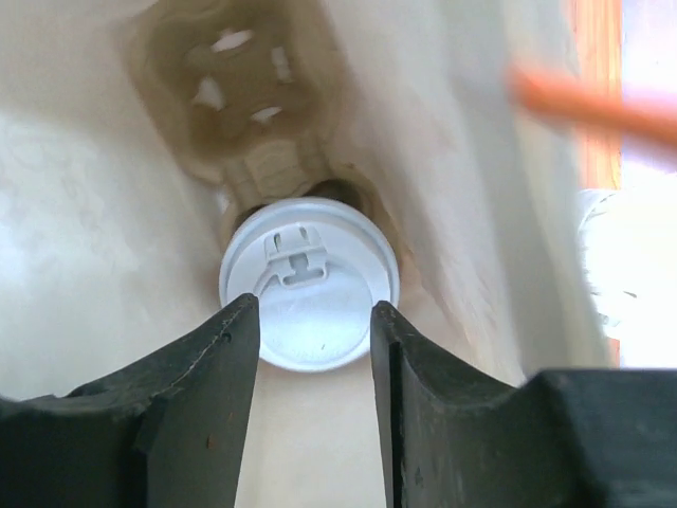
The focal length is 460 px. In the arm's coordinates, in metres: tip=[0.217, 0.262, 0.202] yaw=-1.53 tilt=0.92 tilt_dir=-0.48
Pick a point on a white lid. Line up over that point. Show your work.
White lid: pixel (309, 256)
Going straight down, the gripper lands at: (274, 291)
Gap right in the image ≈ 0.013 m
Gap up in the image ≈ 0.013 m
Image right, in the arm's axes = (cos(yaw), sin(yaw)) = (cos(-1.53), sin(-1.53)) = (0.041, -0.999)
Image up, in the arm's axes = (-sin(yaw), cos(yaw)) = (0.999, 0.041)
Move = gap right × image right + gap up × image up = 0.013 × (0.041, -0.999) + 0.013 × (0.999, 0.041) = (0.014, -0.012) m
New position = tip + move = (0.217, 0.262) + (0.014, -0.012) = (0.231, 0.250) m
Distance to move = √(0.014² + (-0.012)²) = 0.018 m
Lined up before the move (within 0.02 m)? 0.018 < 0.02, so yes
